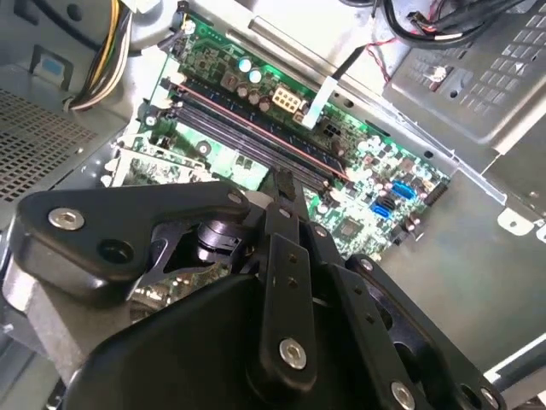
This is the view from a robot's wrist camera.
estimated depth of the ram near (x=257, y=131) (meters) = 0.227
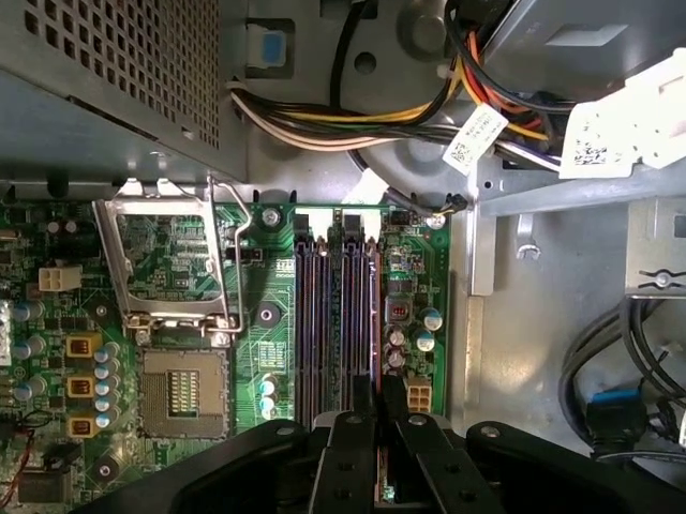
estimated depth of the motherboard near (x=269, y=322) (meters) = 0.189
